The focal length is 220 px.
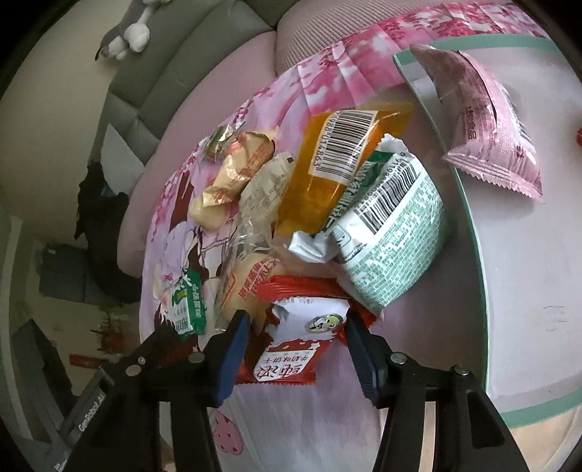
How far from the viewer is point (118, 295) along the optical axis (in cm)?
109.8

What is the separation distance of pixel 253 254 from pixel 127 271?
1322 mm

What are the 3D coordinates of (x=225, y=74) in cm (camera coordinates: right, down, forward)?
(-19.4, -50.7, 44.6)

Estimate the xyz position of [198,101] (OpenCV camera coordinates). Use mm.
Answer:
(-292, -471, 511)

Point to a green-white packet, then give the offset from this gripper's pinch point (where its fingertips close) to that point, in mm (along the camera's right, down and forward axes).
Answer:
(389, 232), offset (35, -46, -48)

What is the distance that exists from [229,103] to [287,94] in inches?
8.94

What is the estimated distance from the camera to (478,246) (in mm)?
65

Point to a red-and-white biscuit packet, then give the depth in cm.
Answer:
[294,348], 10.6 cm

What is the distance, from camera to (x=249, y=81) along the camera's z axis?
1.138ft

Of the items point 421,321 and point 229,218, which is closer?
point 421,321

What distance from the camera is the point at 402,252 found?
3.35 inches

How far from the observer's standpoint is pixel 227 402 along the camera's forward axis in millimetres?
183

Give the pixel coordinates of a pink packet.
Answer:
(487, 120)

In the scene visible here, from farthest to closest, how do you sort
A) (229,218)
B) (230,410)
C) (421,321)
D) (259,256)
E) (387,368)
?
(229,218)
(230,410)
(259,256)
(421,321)
(387,368)

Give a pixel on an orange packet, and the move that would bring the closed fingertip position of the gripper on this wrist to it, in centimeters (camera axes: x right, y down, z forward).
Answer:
(335, 159), offset (1.9, -8.4, -2.7)

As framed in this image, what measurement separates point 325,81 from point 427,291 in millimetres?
215

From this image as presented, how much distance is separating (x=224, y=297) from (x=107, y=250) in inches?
53.45

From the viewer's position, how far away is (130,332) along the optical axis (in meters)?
2.685

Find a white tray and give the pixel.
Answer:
(538, 290)

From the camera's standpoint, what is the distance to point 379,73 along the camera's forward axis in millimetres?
136

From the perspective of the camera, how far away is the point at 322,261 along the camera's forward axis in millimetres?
94

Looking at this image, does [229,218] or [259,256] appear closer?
[259,256]
